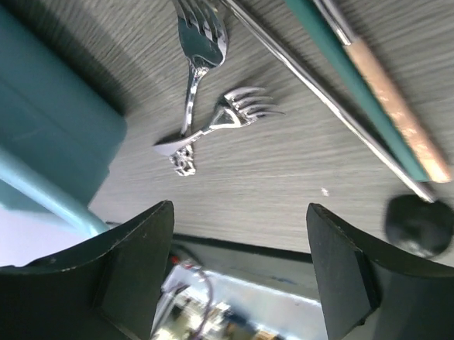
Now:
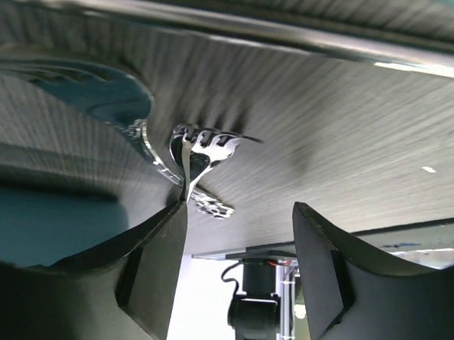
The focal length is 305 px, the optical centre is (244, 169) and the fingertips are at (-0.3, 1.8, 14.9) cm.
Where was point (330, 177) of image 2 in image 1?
[271, 170]
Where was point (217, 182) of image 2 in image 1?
[204, 139]
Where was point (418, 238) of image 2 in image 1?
[298, 275]
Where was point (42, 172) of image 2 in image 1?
[100, 65]
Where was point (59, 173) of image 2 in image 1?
[111, 72]
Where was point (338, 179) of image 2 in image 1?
[275, 174]
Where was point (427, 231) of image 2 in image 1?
[305, 268]
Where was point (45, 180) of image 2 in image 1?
[93, 71]
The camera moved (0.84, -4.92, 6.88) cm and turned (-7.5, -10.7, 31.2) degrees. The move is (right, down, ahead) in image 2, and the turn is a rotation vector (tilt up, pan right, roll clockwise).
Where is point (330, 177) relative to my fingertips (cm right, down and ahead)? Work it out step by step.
Same point in image 1: (271, 170)
Lens distortion: small
Without the rotation = (271, 170) rotated by (7.5, 10.7, -31.2) degrees = (313, 101)
Parallax in y = 101 - 177 = -76 px
Pixels from centre = 101 - 169 = -68 px
Depth = (focal length * move down - pixels from centre * move ahead) / parallax = (305 * (-4.92) - (-68) * 6.88) / (-76) = (-1500.6 - (-467.84)) / (-76) = -1032.76 / (-76) = 13.6 cm
Right of the camera = (x - centre x) * depth / focal length = (330 - 244) * 13.6 / 305 = 3.8 cm
Down from the camera = (y - centre y) * depth / focal length = (177 - 169) * 13.6 / 305 = 0.4 cm
Offset = (right, down, depth) - fingertips = (3.8, 0.4, 13.6) - (-0.3, 1.8, 14.9) = (4.1, -1.4, -1.3) cm
Between the fingers? no
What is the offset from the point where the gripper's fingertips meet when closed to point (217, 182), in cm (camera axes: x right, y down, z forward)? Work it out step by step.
Same point in image 1: (204, 139)
Lens distortion: small
Without the rotation = (204, 139) rotated by (7.5, 10.7, -31.2) degrees = (238, 111)
Parallax in y = 111 - 182 = -71 px
Pixels from centre = 111 - 169 = -58 px
Depth = (focal length * move down - pixels from centre * move ahead) / parallax = (305 * (-4.92) - (-58) * 6.88) / (-71) = (-1500.6 - (-399.04)) / (-71) = -1101.56 / (-71) = 15.5 cm
Right of the camera = (x - centre x) * depth / focal length = (217 - 244) * 15.5 / 305 = -1.4 cm
Down from the camera = (y - centre y) * depth / focal length = (182 - 169) * 15.5 / 305 = 0.7 cm
Offset = (right, down, depth) - fingertips = (-1.4, 0.7, 15.5) - (-0.3, 1.8, 14.9) = (-1.1, -1.1, 0.6) cm
Between the fingers? maybe
